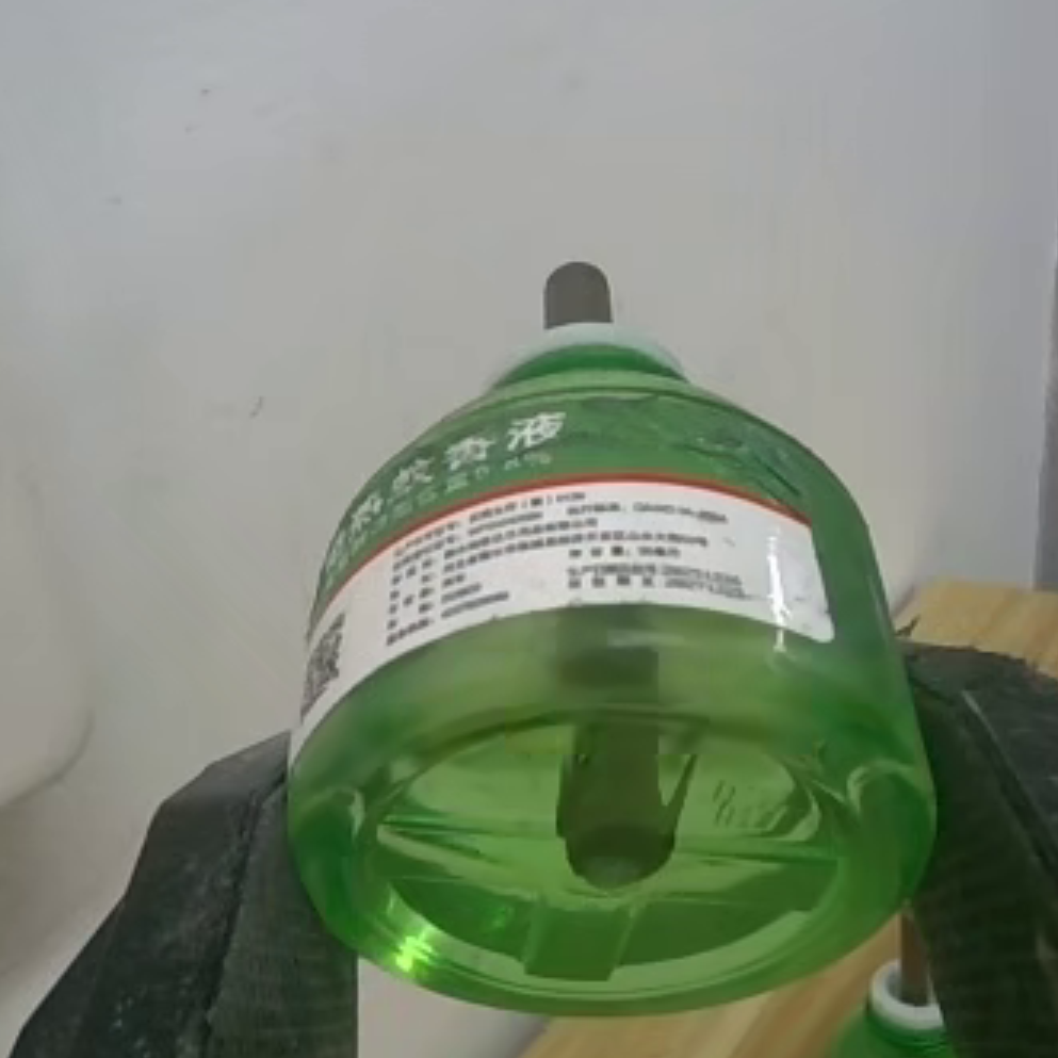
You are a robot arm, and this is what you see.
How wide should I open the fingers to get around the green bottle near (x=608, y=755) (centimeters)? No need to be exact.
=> 5
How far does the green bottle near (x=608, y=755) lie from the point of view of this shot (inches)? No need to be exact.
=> 3
